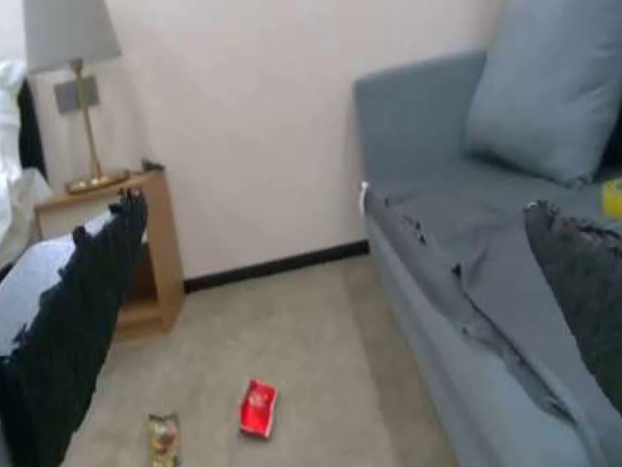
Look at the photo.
(1) please estimate depth for the point at (206, 247)
Use cm. Roughly is fine.
Solution: 195
(2) Say the depth of the point at (438, 179). Use cm. Roughly is fine.
Solution: 142
(3) The point at (22, 141) is how far from the camera (cm)? Roughly is fine.
Solution: 176
(4) Estimate depth: the point at (365, 71). Use cm. Roughly is fine.
Solution: 186
(5) Am I right that the point at (283, 76) is closer to the camera than the point at (77, 300), or not? Yes or no?
Solution: no
(6) Depth estimate for the point at (457, 2), please. Use cm. Roughly is fine.
Solution: 182
